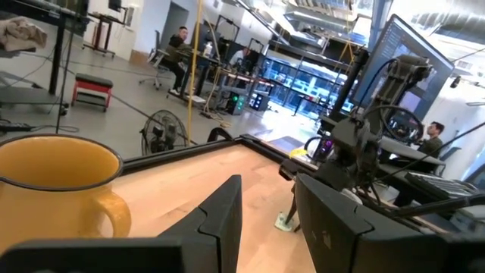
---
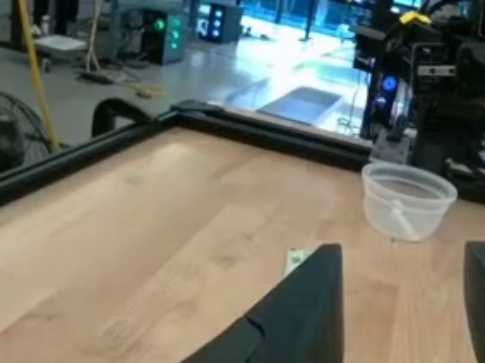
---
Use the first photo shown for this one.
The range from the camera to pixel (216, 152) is 68 cm.
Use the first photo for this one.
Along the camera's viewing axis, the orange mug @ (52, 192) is 21 cm out.
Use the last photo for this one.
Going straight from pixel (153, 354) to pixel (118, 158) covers 34 cm.
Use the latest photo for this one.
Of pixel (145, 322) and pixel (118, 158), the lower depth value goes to pixel (145, 322).
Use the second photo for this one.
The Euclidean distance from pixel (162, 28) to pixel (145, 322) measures 430 cm.
